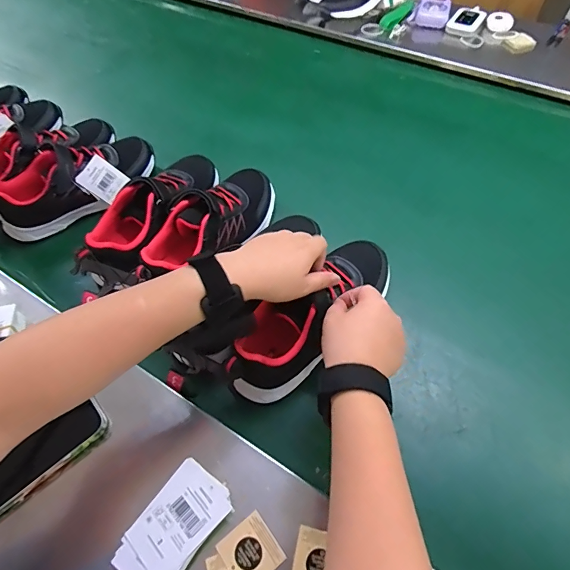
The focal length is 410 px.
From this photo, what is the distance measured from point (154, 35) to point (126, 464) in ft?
2.94

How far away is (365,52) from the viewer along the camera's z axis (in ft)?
2.70

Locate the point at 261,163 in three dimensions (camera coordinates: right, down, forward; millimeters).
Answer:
(-44, -223, 738)

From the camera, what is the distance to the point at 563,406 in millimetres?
492

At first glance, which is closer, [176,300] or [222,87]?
[176,300]

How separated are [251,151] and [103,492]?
0.57m

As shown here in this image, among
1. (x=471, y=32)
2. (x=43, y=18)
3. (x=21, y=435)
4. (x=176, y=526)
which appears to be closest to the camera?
(x=21, y=435)

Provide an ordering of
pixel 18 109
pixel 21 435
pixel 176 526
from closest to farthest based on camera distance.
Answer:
pixel 21 435, pixel 176 526, pixel 18 109

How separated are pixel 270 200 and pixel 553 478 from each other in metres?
0.45

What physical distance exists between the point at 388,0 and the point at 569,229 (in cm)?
60.5

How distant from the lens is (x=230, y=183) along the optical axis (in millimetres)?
568

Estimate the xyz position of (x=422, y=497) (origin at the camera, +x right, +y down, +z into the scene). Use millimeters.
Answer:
(130, 202, 410)

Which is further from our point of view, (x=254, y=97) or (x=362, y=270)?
(x=254, y=97)

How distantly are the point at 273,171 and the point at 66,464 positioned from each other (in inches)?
21.56

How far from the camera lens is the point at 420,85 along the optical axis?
0.78 meters

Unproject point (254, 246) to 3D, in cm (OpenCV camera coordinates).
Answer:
(-2.9, -3.8, 38.8)

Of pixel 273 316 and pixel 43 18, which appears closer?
pixel 273 316

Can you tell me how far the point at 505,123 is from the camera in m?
0.74

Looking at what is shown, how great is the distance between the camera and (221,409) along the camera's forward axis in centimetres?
44.6

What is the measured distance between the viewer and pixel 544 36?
0.79 meters

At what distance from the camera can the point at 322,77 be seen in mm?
789

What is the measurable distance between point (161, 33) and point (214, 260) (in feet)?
2.75

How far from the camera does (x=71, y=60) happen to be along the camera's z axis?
2.683 ft
